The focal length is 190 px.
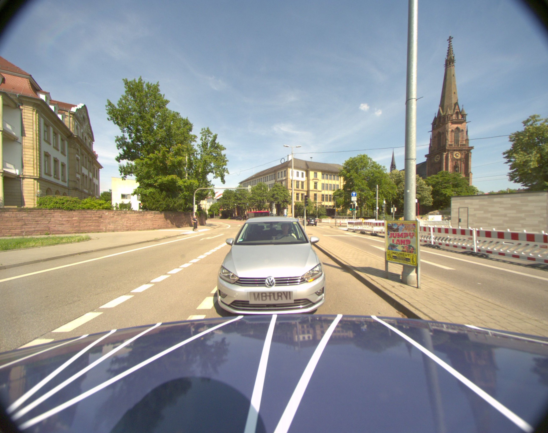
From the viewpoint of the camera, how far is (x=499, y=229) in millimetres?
11131

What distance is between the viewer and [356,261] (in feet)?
20.8

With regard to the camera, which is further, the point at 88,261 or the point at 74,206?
the point at 74,206

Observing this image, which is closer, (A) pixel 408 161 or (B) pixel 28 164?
(A) pixel 408 161

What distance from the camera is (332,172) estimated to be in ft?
253

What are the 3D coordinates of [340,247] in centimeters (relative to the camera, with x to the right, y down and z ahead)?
(313, 137, 922)

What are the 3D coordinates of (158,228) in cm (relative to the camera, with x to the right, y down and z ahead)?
(-1451, 125, 2399)

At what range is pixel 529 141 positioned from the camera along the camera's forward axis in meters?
35.0

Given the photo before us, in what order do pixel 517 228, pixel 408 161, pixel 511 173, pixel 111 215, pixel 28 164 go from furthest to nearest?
pixel 511 173 > pixel 28 164 > pixel 111 215 > pixel 517 228 > pixel 408 161

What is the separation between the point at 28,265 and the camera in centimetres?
701

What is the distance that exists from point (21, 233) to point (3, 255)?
33.3 ft

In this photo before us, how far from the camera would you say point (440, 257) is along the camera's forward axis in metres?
7.98

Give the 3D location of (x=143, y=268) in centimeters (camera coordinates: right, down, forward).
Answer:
(-458, 173, 672)

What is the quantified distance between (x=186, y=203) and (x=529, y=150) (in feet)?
218

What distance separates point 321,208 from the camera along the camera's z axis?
60.3 m

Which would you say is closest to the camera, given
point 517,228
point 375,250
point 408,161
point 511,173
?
point 408,161

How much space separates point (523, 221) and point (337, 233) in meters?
11.4

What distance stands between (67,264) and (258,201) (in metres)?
65.2

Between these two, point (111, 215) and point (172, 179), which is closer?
point (111, 215)

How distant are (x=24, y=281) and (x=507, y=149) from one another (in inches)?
2746

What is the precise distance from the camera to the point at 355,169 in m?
60.1

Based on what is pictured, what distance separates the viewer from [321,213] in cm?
6106

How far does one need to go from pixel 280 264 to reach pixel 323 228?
933 inches
